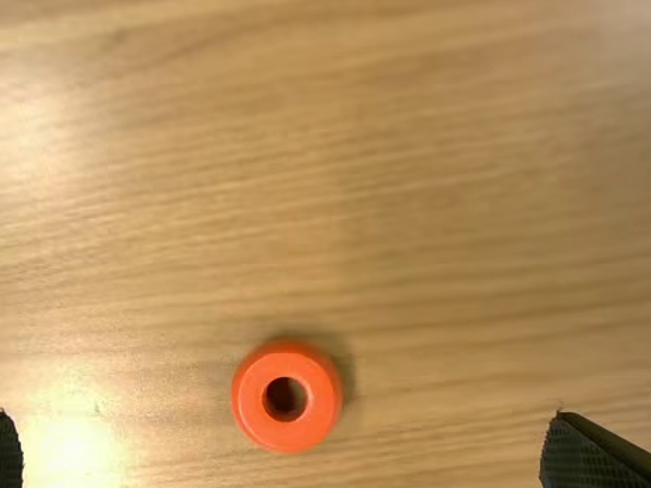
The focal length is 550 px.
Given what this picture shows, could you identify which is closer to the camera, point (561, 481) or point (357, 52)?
point (561, 481)

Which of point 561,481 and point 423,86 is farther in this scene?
point 423,86

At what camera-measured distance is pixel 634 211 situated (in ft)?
0.771

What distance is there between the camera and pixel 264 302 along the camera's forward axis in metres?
0.228

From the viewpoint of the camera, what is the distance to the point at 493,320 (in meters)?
0.231

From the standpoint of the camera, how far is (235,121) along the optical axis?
23.2cm

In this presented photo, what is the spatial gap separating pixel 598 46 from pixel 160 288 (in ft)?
0.694

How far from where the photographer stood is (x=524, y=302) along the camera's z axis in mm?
231

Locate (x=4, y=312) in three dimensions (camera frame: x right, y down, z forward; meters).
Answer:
(-0.139, 0.030, 0.224)

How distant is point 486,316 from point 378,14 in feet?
0.446

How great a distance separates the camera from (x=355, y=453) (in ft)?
0.741

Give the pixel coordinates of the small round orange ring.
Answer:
(249, 398)

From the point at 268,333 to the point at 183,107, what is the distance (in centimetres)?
10.4

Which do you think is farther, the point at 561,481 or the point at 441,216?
the point at 441,216

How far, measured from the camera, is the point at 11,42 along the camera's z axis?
0.231 meters

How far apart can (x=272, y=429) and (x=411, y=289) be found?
0.080m

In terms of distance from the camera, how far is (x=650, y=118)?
0.779 feet

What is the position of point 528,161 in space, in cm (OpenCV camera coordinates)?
(8.4, -3.4, 23.5)
